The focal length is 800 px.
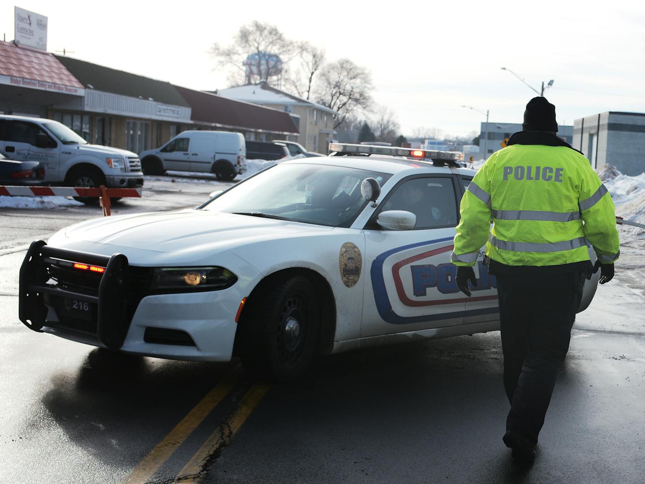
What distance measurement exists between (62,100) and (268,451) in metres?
29.4

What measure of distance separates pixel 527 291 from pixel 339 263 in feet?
4.89

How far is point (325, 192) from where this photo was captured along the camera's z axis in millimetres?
6117

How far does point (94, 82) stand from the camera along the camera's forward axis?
3262cm

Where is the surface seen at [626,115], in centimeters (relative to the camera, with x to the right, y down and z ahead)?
(1666, -694, 4403)

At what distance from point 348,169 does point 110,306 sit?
2421 mm

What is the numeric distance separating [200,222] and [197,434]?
1736 mm

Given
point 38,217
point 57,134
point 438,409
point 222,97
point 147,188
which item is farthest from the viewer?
point 222,97

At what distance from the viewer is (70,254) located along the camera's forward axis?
16.3 feet

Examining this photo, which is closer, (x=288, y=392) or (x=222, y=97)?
(x=288, y=392)

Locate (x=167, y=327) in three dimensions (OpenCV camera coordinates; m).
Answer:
(-0.90, 0.49, 4.66)

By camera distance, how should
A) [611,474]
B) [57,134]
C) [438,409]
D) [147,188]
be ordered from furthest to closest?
[147,188] → [57,134] → [438,409] → [611,474]

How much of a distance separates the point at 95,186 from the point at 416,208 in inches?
574

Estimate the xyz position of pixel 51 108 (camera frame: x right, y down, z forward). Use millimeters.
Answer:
(-10569, -5202, 31344)

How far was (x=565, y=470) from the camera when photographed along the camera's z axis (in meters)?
4.07

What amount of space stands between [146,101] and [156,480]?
115 feet

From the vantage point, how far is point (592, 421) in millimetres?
4918

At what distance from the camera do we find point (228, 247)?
4.86 m

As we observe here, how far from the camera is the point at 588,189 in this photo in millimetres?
4148

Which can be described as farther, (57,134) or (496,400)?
(57,134)

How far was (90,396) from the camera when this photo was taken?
4.84 meters

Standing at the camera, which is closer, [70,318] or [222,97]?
[70,318]

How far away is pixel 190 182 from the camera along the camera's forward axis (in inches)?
1235
